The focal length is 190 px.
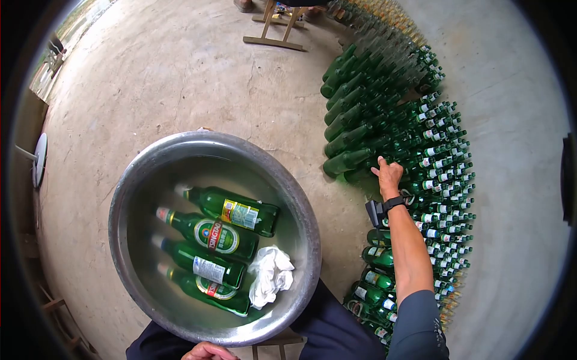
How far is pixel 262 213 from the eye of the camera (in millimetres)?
356

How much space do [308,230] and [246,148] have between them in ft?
0.617

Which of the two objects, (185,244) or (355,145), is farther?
(355,145)

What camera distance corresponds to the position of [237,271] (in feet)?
1.159

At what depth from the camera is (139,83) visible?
529mm

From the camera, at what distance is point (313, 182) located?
0.690 meters

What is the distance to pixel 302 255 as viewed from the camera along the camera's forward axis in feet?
1.164

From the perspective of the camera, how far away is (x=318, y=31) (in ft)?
2.757

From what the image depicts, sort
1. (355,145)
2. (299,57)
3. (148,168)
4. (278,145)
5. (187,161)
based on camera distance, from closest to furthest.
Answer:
(148,168) → (187,161) → (355,145) → (278,145) → (299,57)

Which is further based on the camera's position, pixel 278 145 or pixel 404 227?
pixel 278 145

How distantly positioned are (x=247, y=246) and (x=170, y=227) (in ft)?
0.583

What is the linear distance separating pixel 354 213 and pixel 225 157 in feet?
1.852

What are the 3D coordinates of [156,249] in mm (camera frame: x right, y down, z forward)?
(-314, 156, 311)

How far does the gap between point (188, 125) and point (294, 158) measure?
17.00 inches

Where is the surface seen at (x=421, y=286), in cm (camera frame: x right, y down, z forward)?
(21.5, 18.1, 22.0)

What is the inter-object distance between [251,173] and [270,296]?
26.7 centimetres

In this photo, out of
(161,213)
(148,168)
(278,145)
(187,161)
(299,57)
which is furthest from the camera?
(299,57)

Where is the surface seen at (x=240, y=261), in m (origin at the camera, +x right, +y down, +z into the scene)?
(-0.116, 0.172, 0.356)

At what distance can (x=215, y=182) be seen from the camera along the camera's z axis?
15.72 inches

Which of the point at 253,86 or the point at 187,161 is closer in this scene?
the point at 187,161

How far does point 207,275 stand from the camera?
31.5 centimetres

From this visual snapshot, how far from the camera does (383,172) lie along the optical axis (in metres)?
0.459

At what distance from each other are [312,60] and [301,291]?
37.75 inches
